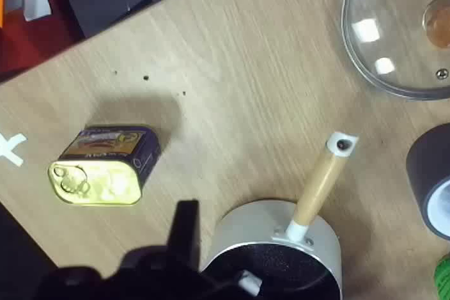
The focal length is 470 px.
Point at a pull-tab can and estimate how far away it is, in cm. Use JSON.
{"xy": [105, 165], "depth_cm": 47.5}
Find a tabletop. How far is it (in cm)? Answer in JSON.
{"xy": [243, 88], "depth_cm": 49.0}
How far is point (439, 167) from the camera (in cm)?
44.0
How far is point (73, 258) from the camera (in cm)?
67.9
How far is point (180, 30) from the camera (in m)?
0.465
